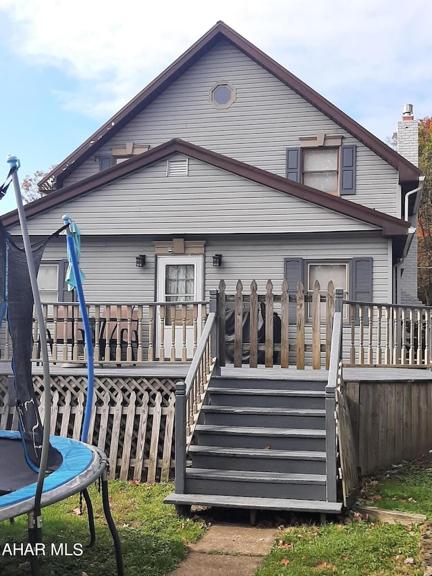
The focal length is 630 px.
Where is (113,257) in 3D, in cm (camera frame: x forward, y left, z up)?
(1284, 210, 62)

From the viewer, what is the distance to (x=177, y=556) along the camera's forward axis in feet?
16.8

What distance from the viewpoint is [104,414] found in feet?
26.5

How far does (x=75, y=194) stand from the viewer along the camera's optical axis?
12328 millimetres

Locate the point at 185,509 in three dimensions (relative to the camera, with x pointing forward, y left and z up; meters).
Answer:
(6.25, 0.31, -2.21)

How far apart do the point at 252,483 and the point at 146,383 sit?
2.30m

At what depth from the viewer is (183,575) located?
4797 millimetres

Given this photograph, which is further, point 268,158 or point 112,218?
point 268,158

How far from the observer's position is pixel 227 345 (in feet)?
28.0

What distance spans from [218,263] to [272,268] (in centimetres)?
107

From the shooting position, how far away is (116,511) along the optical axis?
647 centimetres

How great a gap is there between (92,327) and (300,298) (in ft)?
15.0

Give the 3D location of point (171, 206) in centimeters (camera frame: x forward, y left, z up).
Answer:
(1222, 86, 158)

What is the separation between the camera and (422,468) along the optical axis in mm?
8102

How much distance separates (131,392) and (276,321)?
13.4ft

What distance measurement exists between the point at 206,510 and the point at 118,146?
35.4 ft

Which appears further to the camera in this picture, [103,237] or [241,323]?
[103,237]

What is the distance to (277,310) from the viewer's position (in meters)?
12.1

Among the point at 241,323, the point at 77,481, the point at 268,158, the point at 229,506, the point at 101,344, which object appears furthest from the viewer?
the point at 268,158

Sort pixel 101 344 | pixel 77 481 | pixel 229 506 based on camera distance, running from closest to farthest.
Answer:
pixel 77 481 → pixel 229 506 → pixel 101 344

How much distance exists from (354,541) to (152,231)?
26.1 ft

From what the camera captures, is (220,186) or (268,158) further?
(268,158)

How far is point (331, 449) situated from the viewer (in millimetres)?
6168
